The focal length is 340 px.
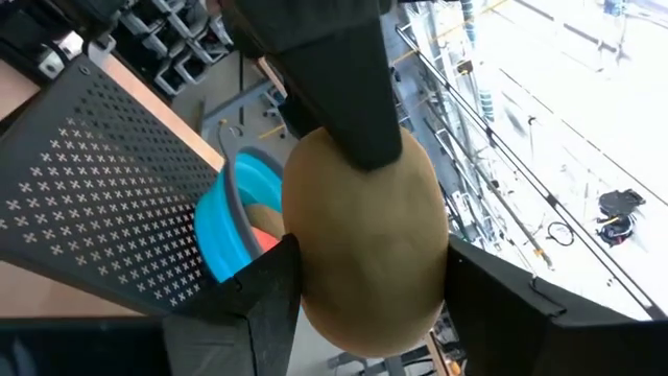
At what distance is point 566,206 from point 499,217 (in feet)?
2.900

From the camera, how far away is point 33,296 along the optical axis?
12.20 inches

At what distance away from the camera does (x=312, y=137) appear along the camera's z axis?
0.098 meters

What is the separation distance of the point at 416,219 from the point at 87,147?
0.291 m

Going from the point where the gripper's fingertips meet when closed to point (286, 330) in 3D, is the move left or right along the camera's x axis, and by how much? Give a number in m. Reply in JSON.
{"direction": "left", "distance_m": 0.023}

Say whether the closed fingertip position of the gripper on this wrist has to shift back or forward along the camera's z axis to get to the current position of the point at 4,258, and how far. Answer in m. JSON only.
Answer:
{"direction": "forward", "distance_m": 0.084}

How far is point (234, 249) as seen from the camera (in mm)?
305

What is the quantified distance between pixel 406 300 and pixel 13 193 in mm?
247

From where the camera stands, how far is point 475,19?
4153 millimetres

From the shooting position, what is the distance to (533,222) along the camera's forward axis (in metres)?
4.300

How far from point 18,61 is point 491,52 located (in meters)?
4.750

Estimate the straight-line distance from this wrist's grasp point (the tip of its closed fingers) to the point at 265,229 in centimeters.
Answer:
27.4

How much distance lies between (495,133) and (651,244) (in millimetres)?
2018

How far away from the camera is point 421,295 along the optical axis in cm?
9.1

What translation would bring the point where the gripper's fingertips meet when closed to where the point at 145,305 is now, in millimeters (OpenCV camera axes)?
(-155, 70, 145)

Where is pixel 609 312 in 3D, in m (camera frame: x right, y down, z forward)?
(0.048, 0.021, 0.058)

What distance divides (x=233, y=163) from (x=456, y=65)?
4.812m

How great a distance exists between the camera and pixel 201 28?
187.3cm

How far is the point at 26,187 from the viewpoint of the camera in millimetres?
214

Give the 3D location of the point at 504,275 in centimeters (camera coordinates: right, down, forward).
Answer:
(3.8, 1.9, 7.5)

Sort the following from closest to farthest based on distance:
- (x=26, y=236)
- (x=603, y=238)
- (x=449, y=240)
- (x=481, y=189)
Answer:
(x=449, y=240), (x=26, y=236), (x=603, y=238), (x=481, y=189)

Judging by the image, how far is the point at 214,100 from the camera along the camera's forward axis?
2.839m

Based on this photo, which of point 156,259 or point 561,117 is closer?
point 156,259

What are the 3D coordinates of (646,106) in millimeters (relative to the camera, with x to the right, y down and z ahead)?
(2559, -685, 2746)

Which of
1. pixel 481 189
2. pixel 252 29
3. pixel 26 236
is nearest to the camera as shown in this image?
pixel 252 29

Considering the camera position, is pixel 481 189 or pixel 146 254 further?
pixel 481 189

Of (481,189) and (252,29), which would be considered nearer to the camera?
(252,29)
